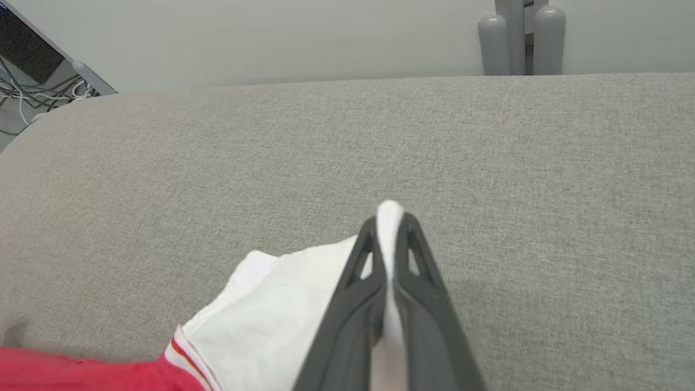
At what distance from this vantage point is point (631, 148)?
8.05 inches

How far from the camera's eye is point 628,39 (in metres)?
0.455

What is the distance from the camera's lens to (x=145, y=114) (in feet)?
1.435

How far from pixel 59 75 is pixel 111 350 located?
156.0 cm

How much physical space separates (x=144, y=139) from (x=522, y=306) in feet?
1.220

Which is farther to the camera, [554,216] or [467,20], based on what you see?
[467,20]

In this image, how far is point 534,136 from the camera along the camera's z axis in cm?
23.3

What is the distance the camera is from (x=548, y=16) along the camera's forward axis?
0.464 m

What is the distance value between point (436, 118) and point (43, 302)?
325mm

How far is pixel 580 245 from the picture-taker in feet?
0.602

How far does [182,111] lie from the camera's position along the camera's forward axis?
0.408 meters

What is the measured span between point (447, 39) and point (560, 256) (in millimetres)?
446

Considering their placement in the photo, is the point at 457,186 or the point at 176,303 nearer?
the point at 457,186

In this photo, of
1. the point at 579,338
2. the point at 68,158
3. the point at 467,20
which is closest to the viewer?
the point at 579,338

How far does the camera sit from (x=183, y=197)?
0.317 m

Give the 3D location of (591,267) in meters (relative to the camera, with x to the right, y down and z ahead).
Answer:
(0.117, 0.035, 0.176)

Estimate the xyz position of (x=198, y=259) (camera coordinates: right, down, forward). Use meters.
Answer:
(-0.100, 0.043, 0.271)

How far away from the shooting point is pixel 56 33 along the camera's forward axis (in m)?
0.844

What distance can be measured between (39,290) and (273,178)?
0.208m

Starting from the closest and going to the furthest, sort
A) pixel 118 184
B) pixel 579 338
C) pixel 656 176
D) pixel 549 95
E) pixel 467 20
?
pixel 579 338
pixel 656 176
pixel 549 95
pixel 118 184
pixel 467 20

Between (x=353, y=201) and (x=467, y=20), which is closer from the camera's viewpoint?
(x=353, y=201)

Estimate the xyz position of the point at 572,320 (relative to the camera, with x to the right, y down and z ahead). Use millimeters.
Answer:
(102, 57, 167)

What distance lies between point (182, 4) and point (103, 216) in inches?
18.73
